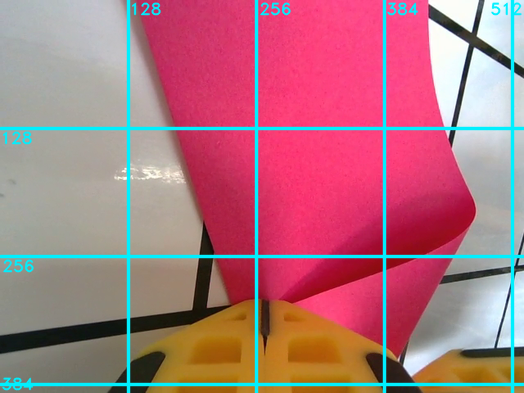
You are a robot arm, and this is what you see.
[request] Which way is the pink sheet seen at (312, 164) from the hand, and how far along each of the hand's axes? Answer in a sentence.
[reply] The end effector reaches the pink sheet seen at (312, 164) with its fingertips after moving 1.3 centimetres right, 4.0 centimetres up and 1.8 centimetres forward.
